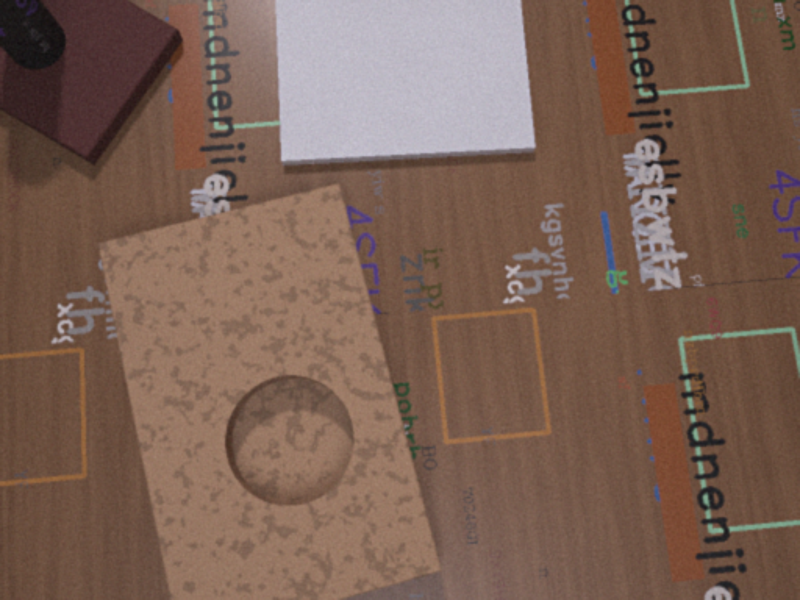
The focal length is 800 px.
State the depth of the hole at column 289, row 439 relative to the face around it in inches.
0.5 inches
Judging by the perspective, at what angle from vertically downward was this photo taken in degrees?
11 deg
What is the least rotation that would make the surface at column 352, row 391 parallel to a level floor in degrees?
0 deg
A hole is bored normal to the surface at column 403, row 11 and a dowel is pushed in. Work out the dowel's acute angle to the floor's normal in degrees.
0 deg
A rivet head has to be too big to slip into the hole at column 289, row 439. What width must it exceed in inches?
1.6 inches
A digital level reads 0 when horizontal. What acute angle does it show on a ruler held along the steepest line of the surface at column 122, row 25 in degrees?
0 deg
